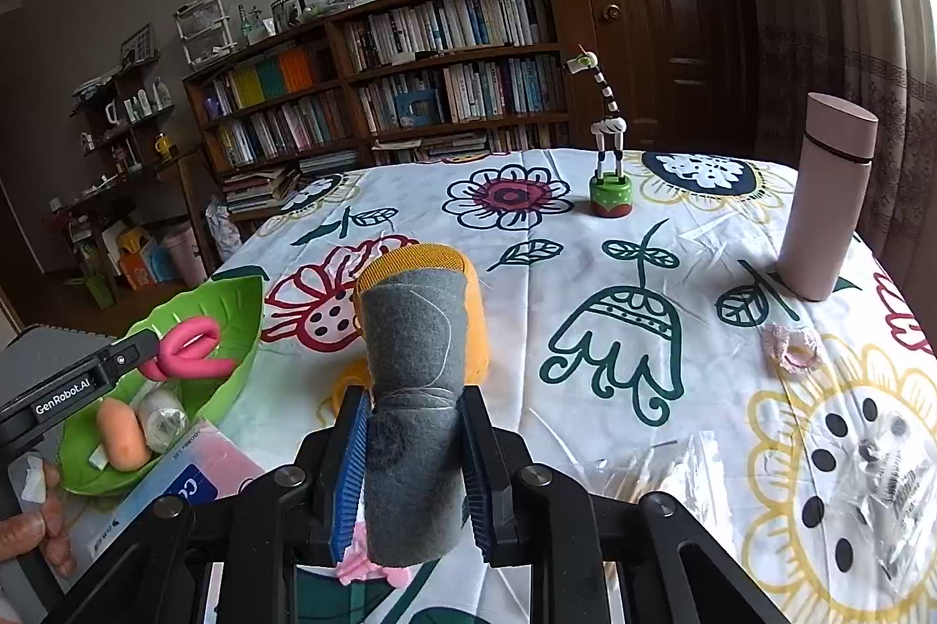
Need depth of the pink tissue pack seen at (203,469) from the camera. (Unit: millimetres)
Around 182 mm.

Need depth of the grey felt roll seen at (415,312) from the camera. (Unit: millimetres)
Around 114 mm.

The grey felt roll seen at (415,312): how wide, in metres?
0.024 m wide.

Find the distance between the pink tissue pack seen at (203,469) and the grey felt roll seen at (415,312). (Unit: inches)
It's about 6.2 in.

